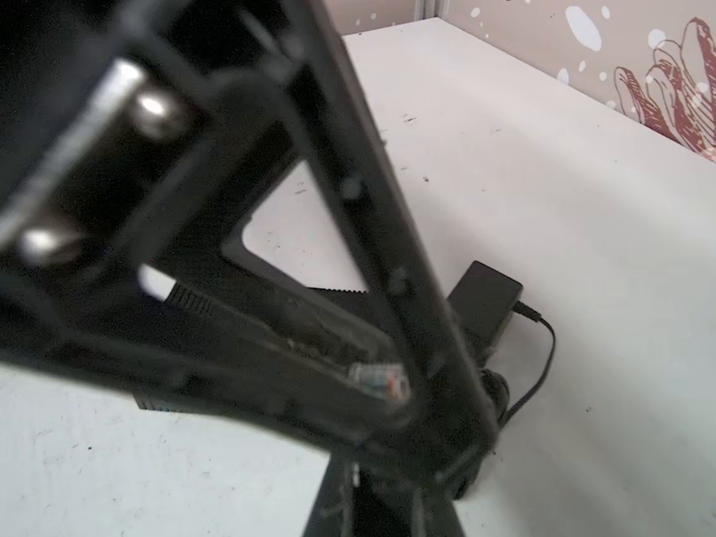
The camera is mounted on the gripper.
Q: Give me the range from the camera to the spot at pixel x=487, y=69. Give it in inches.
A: 20 inches
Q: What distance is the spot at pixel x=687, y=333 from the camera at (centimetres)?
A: 26 centimetres
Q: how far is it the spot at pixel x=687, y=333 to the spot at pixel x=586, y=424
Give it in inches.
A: 4 inches
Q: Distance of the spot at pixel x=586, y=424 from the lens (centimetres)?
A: 23 centimetres
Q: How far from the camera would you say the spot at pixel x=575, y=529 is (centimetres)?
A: 20 centimetres
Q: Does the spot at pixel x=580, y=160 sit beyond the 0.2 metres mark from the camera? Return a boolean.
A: True
